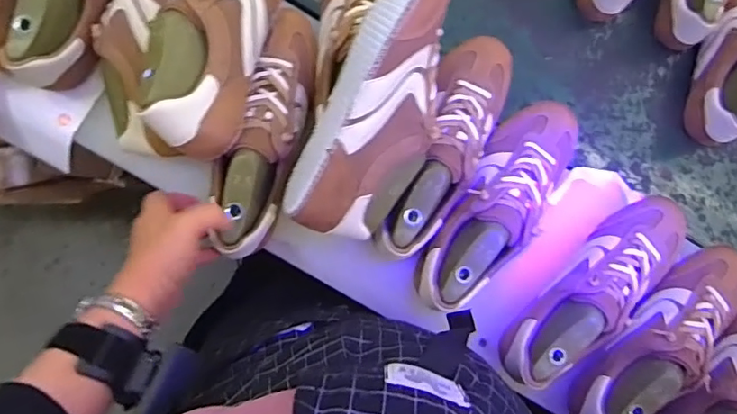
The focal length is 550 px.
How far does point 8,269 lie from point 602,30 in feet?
4.643

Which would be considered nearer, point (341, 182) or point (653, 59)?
point (341, 182)

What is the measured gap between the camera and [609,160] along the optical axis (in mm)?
653

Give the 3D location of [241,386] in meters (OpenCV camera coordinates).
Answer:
(-0.101, 0.143, 0.466)

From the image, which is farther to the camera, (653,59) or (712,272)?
(653,59)

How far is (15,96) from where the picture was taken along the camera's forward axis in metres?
0.584

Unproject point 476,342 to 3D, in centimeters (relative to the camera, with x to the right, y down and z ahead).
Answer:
(12.1, 14.9, 61.5)

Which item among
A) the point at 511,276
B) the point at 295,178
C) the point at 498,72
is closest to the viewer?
the point at 295,178

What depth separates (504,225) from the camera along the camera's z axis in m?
0.523

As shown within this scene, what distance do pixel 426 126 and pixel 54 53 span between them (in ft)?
1.170

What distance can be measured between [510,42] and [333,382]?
21.12 inches

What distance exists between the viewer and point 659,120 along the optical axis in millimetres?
677

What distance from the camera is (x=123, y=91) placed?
55.3 centimetres

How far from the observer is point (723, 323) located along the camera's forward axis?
557 millimetres

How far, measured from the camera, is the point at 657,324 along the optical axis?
54.7 cm

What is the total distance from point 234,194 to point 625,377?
42.0 centimetres

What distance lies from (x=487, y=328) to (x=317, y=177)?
0.284 m

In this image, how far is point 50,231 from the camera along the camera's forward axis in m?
1.355

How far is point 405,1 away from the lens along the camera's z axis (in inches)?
16.59

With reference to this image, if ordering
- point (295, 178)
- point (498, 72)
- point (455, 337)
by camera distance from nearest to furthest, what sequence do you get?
point (455, 337) < point (295, 178) < point (498, 72)

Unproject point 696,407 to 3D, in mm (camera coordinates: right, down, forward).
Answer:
(334, 204, 551)

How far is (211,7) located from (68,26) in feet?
0.508
